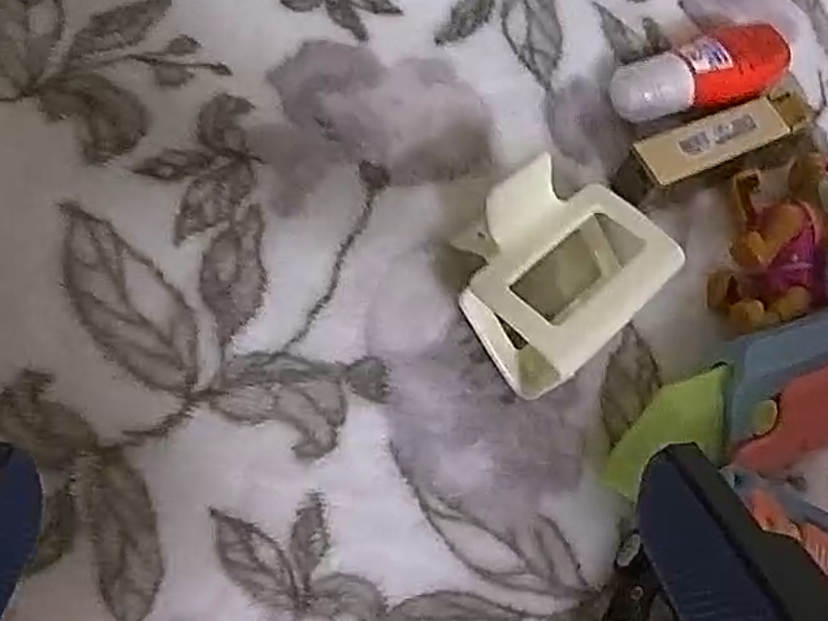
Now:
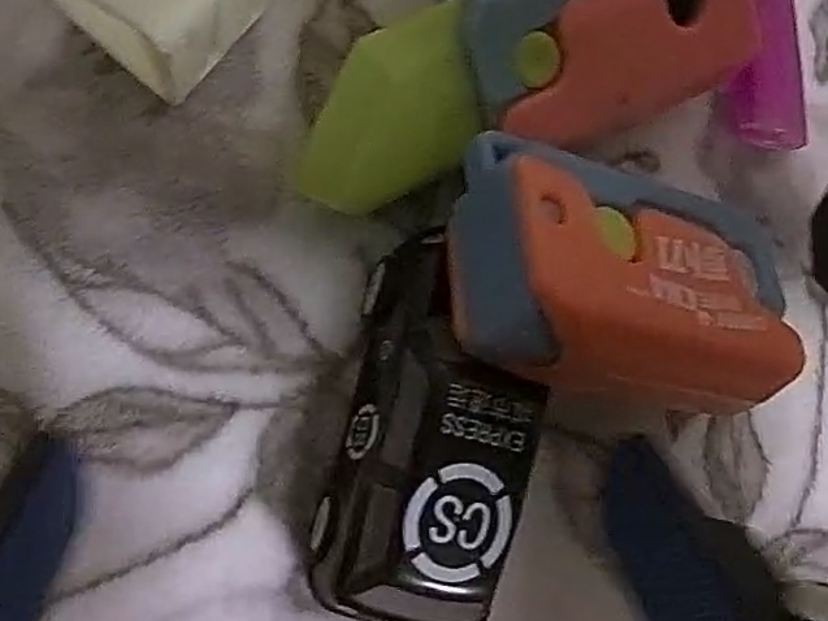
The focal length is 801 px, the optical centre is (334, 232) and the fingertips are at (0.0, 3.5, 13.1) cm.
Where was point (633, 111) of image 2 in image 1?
[806, 453]
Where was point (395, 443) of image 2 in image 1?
out of view
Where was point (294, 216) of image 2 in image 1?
[587, 492]
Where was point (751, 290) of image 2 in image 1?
out of view
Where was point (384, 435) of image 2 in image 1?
out of view
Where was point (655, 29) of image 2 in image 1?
out of view
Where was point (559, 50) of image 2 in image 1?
[777, 412]
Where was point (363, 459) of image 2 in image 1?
out of view
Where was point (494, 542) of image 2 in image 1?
out of view
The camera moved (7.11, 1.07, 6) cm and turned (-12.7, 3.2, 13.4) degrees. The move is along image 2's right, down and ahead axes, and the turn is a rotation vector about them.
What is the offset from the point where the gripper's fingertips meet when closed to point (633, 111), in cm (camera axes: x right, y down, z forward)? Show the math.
Match in image 1: (806, 453)
Lens distortion: too large to triangulate
Depth by eye ≈ 14.6 cm
Right of the camera ≈ 5.8 cm
Down from the camera ≈ -2.4 cm
From the fingertips = (right, down, depth) - fingertips = (5.8, -2.4, 14.6) - (0.0, 3.5, 13.1) = (5.8, -5.9, 1.5) cm
If I closed now, would that point be between the fingertips? no
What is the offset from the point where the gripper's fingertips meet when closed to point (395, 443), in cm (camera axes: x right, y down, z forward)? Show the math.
Match in image 1: out of view, so can't triangulate
Depth by eye ≈ 12.1 cm
Right of the camera = (x - centre x) * depth / focal length = (395 - 334) * 12.1 / 801 = 0.9 cm
Down from the camera = (y - centre y) * depth / focal length = (443 - 232) * 12.1 / 801 = 3.2 cm
From the fingertips = (right, down, depth) - fingertips = (0.9, 3.2, 12.1) - (0.0, 3.5, 13.1) = (0.9, -0.3, -1.0) cm
If I closed now, would that point be between the fingertips? yes
